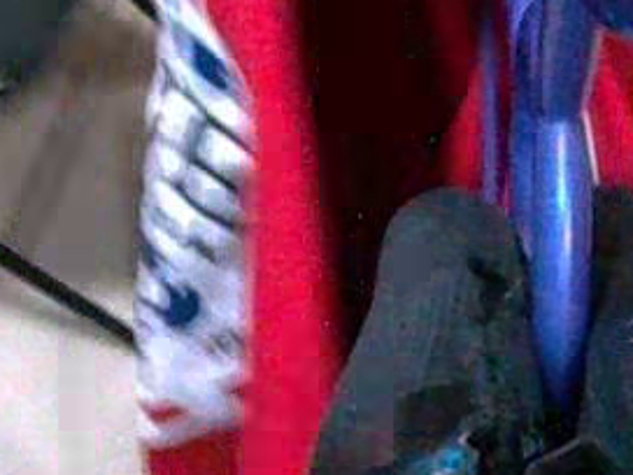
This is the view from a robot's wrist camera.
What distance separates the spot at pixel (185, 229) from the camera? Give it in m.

0.207 meters

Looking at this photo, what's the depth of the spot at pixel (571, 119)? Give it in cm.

7.3 centimeters

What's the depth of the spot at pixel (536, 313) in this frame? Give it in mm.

73 millimeters

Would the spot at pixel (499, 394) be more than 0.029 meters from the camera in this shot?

Yep

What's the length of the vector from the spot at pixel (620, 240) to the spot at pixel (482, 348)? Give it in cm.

1.9 centimeters

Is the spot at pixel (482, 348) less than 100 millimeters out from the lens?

Yep

